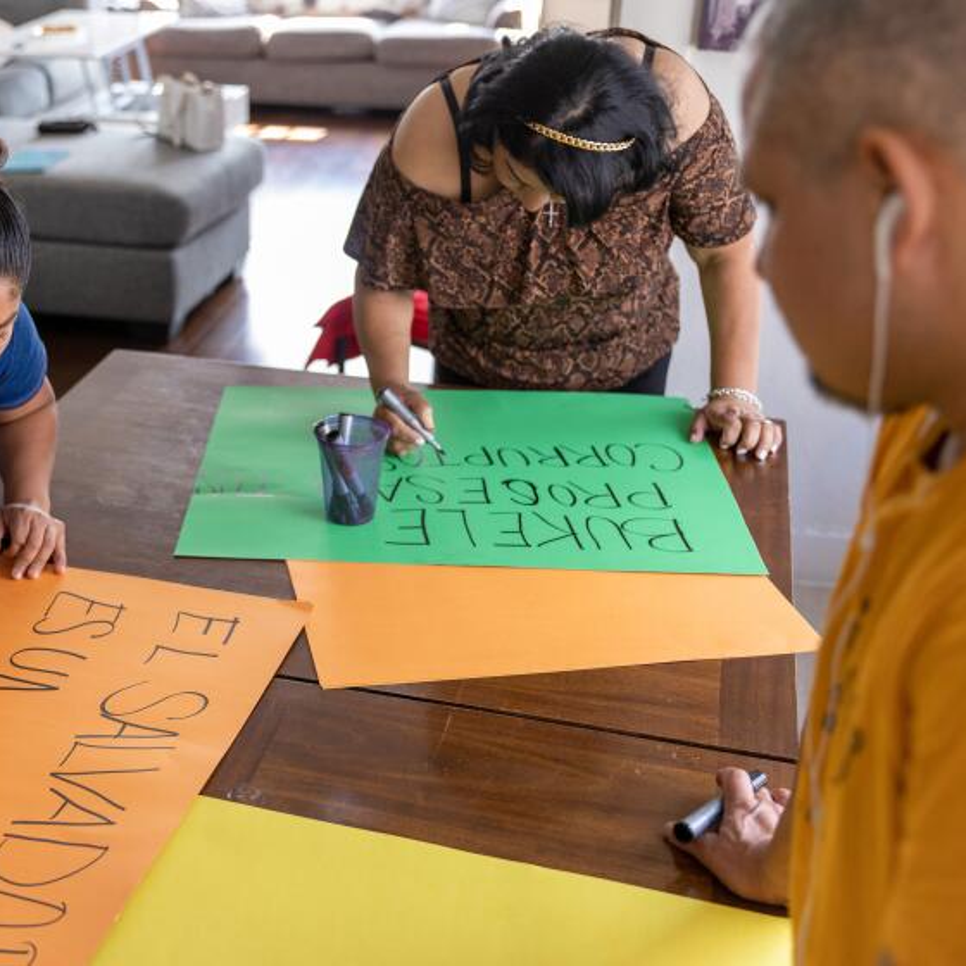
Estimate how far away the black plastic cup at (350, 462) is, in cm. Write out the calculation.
Edges: (350, 412), (350, 526)
Real size ≈ 12.3 cm
Size in the image = 526 - 412 = 114 px
Focal length ≈ 1270 px
Depth = focal length * real size / size in the image = 1270 * 12.3 / 114 = 137.0 cm
